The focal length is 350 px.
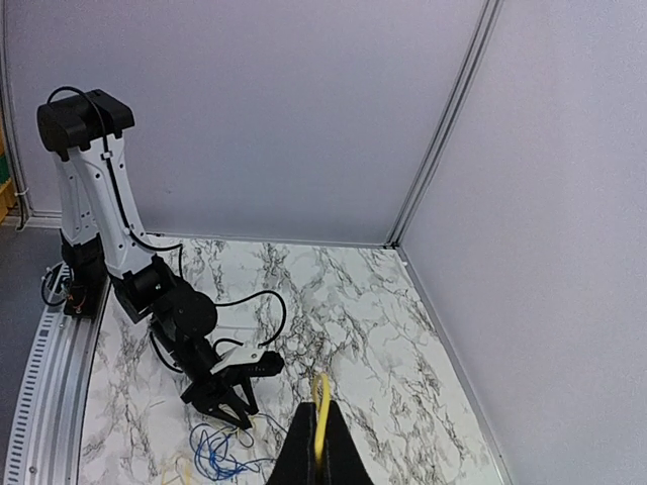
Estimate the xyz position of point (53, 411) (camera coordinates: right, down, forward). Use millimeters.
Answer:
(-415, 273, 397)

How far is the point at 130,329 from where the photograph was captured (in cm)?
56.2

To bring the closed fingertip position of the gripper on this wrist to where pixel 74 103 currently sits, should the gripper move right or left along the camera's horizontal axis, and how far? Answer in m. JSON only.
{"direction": "left", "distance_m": 0.301}

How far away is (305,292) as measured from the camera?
0.750 meters

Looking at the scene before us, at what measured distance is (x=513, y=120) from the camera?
0.593 m

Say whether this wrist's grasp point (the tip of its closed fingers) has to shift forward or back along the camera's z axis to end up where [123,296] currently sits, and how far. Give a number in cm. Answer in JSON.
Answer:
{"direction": "forward", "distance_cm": 32.3}

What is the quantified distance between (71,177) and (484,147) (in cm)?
77.2

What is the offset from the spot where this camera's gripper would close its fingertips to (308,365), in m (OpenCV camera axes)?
(-0.013, 0.177, 0.515)

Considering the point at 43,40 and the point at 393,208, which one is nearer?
the point at 43,40

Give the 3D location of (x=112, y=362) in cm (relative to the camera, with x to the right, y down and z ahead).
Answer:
(-34.6, 20.9, 50.2)

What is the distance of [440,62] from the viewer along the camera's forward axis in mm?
696

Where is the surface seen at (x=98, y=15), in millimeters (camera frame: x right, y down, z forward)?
(-415, -429, 482)

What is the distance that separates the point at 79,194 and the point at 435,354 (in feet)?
2.410

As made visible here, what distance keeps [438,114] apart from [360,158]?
0.226 metres

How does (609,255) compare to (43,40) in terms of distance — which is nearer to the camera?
(609,255)

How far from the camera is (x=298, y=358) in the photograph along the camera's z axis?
0.617 metres

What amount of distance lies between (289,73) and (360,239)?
20.36 inches

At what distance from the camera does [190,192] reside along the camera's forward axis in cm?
78.6

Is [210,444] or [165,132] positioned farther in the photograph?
[165,132]

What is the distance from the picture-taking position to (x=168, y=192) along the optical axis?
0.774 metres

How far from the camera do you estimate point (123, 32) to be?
0.522 metres

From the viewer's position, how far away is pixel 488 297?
2.110 feet

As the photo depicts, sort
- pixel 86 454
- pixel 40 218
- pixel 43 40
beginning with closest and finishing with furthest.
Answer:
pixel 86 454
pixel 43 40
pixel 40 218

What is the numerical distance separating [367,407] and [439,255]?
418mm

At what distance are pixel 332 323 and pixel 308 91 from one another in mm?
487

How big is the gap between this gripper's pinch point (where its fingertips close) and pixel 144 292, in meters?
0.398

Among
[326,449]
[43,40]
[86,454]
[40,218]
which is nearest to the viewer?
[326,449]
